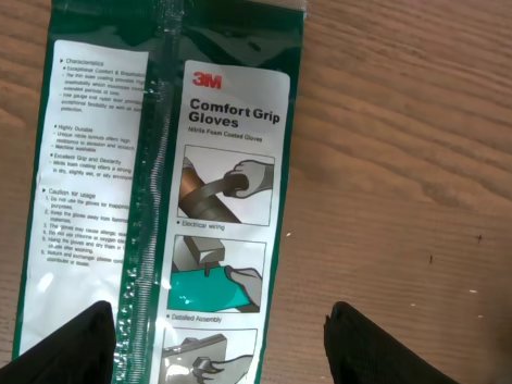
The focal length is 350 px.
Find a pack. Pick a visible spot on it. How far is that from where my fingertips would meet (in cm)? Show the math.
Where the fingertips would meet: pixel (216, 321), depth: about 9.5 cm
Pack: pixel (170, 87), depth: about 18.7 cm
Forward = object depth - fingertip depth = 18.7 - 9.5 = 9.2 cm
Right of the fingertips: about -2.6 cm
Down from the fingertips: about -9.1 cm
Total distance = sqrt(forward^2 + right^2 + down^2) = sqrt(9.2^2 + (-2.6)^2 + (-9.1)^2) = 13.2 cm
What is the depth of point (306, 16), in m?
0.214
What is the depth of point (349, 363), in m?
0.080
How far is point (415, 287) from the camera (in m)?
0.227
